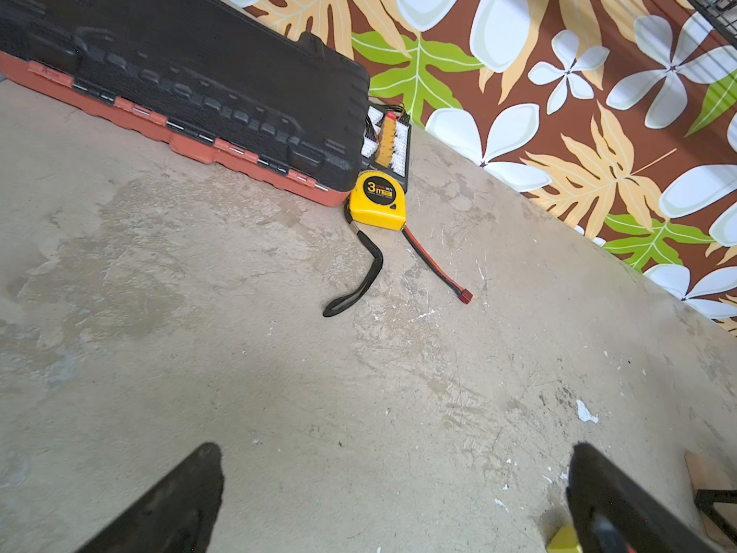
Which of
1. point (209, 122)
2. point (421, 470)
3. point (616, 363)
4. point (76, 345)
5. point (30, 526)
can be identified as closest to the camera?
point (30, 526)

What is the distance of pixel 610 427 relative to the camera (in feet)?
1.180

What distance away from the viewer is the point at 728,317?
26.33 inches

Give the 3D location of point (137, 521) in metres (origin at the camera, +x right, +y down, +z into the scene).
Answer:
(-0.044, 0.044, 0.072)

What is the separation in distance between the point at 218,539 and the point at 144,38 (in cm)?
31.5

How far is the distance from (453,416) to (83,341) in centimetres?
25.1

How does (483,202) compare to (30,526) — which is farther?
(483,202)

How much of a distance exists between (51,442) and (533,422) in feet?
1.107

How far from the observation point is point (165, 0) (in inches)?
12.02

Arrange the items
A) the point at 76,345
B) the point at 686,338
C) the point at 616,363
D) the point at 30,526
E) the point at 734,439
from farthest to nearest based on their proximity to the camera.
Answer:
the point at 686,338 → the point at 734,439 → the point at 616,363 → the point at 76,345 → the point at 30,526

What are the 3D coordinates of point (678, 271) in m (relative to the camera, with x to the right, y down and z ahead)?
(0.593, -0.010, 0.625)

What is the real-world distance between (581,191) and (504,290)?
302mm

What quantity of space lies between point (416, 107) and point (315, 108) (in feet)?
0.915

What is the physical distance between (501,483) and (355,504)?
12.4 centimetres

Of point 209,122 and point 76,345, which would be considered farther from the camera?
point 209,122

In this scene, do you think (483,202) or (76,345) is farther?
(483,202)

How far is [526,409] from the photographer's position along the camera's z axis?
0.322 m

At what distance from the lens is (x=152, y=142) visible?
298 millimetres

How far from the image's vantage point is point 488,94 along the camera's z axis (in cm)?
50.6

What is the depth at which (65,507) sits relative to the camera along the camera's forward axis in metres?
0.175

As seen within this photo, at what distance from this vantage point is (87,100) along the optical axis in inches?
10.66

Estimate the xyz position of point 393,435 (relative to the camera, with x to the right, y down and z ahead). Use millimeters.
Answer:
(19, 107, 256)

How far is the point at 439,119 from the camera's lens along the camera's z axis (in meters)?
0.548
